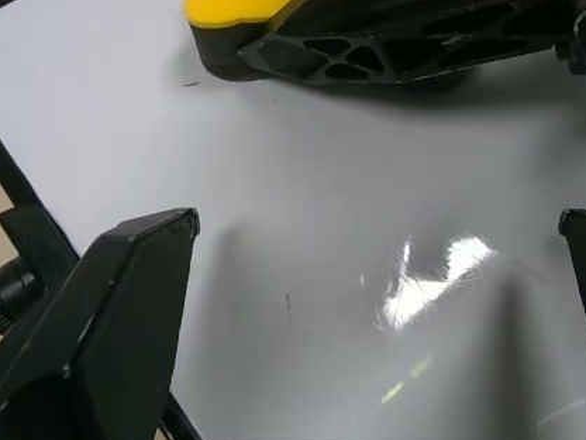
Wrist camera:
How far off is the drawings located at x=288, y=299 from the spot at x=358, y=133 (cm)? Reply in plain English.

The spot at x=358, y=133 and the drawings located at x=288, y=299 sit about 4.3 cm from each other.

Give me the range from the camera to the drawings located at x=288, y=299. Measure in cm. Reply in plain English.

Along the camera's viewing axis, the drawings located at x=288, y=299 are 11.7 cm out.

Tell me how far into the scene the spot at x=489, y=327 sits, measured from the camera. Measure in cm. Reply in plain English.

The spot at x=489, y=327 sits 11.2 cm from the camera.

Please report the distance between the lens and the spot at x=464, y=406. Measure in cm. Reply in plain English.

In this image, the depth of the spot at x=464, y=406 is roughly 10.7 cm.

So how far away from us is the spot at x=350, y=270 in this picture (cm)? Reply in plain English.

The depth at the spot at x=350, y=270 is 11.9 cm.

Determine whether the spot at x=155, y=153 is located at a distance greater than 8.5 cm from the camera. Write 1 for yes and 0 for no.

1

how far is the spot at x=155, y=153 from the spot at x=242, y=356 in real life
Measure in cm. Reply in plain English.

The spot at x=242, y=356 and the spot at x=155, y=153 sit about 5.2 cm from each other.

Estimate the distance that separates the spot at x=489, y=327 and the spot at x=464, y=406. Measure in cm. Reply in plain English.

The vector from the spot at x=489, y=327 to the spot at x=464, y=406 has a length of 1.7 cm.

